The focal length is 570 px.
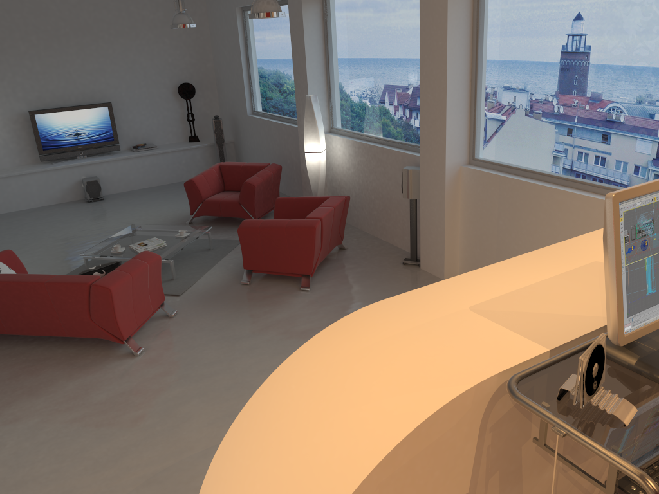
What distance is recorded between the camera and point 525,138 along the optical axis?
5095 mm

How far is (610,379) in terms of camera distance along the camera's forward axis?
4.46ft

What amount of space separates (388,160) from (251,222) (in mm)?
1849

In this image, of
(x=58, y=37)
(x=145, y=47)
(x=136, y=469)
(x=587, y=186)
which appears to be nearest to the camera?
(x=136, y=469)

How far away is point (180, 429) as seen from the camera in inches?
157

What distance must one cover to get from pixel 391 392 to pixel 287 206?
5.54 meters

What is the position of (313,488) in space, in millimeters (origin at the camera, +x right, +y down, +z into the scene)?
(-38, 564, 1332)

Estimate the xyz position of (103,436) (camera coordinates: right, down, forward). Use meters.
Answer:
(-1.57, 1.32, 3.97)

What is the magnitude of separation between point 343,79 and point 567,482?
648 centimetres

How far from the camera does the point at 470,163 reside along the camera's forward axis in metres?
5.74

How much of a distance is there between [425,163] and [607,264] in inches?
185

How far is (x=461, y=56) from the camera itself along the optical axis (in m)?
5.33

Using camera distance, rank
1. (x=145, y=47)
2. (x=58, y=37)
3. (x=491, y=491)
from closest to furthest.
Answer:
(x=491, y=491) < (x=58, y=37) < (x=145, y=47)

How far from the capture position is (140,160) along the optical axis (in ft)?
34.3

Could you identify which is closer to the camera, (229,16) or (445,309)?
(445,309)

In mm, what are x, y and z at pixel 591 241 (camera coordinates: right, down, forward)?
(995, -21, 2170)

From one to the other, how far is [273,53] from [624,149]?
621cm

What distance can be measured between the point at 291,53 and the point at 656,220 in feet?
26.0

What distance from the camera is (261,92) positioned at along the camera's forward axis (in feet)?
32.4

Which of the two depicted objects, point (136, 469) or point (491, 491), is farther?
point (136, 469)

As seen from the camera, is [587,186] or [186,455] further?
[587,186]

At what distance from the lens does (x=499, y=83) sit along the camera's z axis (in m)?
5.22

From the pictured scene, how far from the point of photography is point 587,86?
175 inches
